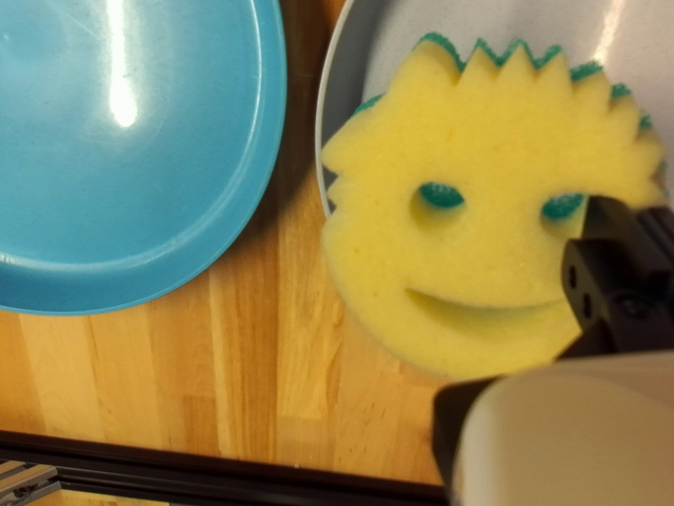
Of the spot at pixel (x=507, y=350) and the spot at pixel (x=35, y=423), the camera is closer to the spot at pixel (x=507, y=350).
From where the picture was taken, the spot at pixel (x=428, y=433) is about 32.3 cm away.
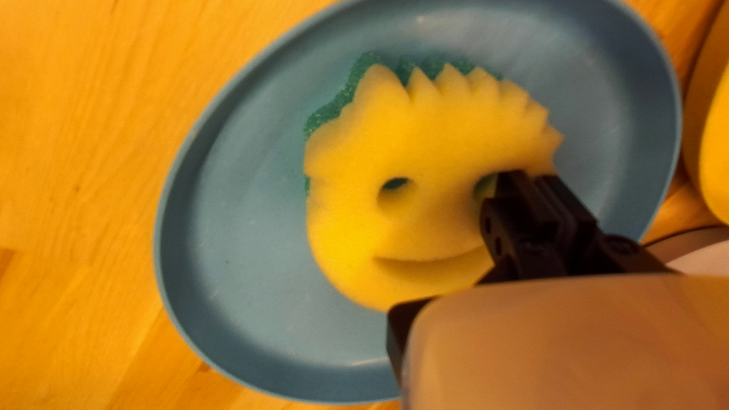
Of the spot at pixel (x=287, y=341) and the spot at pixel (x=161, y=149), the camera is closer to the spot at pixel (x=161, y=149).
From where the picture was taken, the spot at pixel (x=346, y=43) is about 14.8 cm away.
